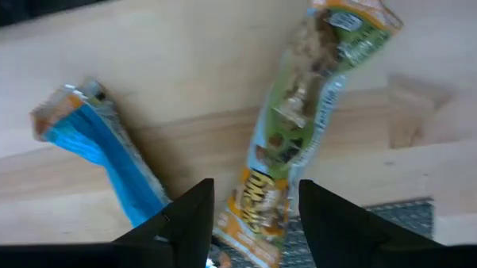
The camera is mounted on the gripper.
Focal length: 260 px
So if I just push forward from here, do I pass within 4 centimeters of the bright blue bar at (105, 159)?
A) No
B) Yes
A
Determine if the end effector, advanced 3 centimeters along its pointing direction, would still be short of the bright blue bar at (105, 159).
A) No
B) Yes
A
